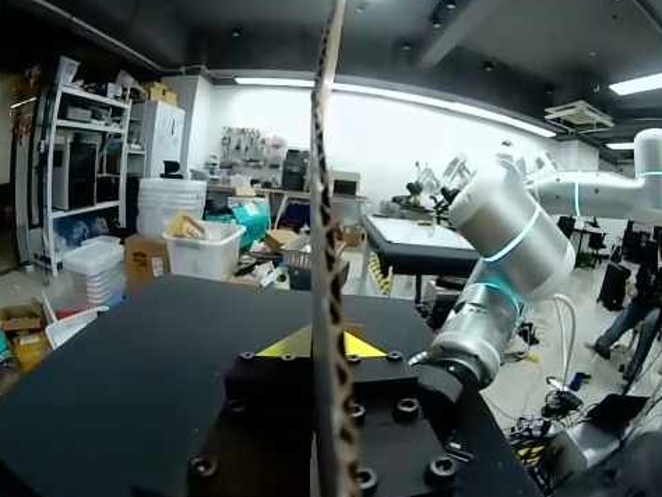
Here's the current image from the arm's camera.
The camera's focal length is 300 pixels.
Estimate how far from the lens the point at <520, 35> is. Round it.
It's about 2.6 metres away.
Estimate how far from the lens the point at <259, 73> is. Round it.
It's about 4.1 metres away.
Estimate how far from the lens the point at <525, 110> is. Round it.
It's about 4.0 metres away.
